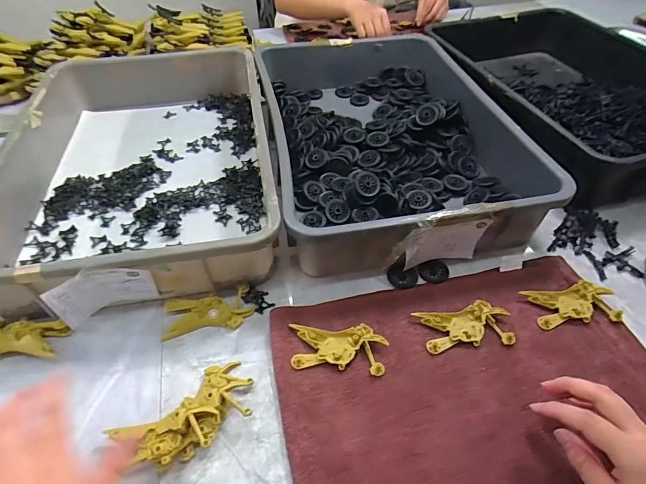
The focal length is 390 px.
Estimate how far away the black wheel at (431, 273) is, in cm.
51.2
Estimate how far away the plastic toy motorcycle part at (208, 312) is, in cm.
46.8
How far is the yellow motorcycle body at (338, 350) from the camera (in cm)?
43.2
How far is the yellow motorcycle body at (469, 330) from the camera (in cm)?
44.9
